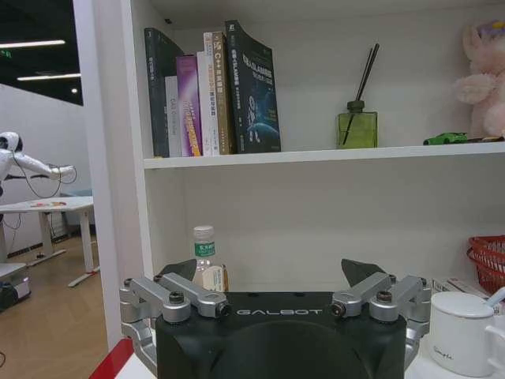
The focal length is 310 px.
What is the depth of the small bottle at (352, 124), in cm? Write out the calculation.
True size ≈ 9.1 cm
Opposite edges: (338, 124), (376, 124)
Apparent size = 376 - 338 = 38 px
Distance from the camera = focal length × true size / apparent size = 310 × 9.1 / 38 = 74.2 cm
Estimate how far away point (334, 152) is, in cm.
55.4
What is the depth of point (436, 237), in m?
0.796
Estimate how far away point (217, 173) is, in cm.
82.3
